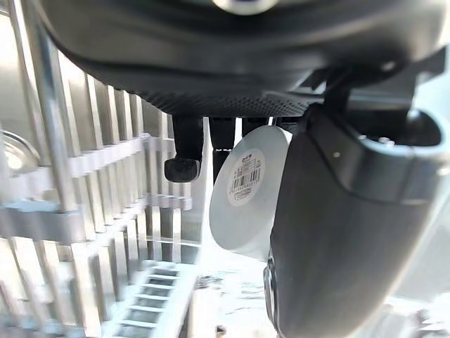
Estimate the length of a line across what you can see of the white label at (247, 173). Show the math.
Physical size ≈ 2.9 cm
Edges: (235, 205), (257, 148)
Apparent size = √((257 - 235)² + (205 - 148)²) = 61 px
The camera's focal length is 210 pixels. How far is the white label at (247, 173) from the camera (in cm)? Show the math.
Distance = focal length × physical size / apparent size = 210 × 2.9 / 61 = 10.0 cm
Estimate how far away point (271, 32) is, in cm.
4.0
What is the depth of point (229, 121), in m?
0.145
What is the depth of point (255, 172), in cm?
9.4
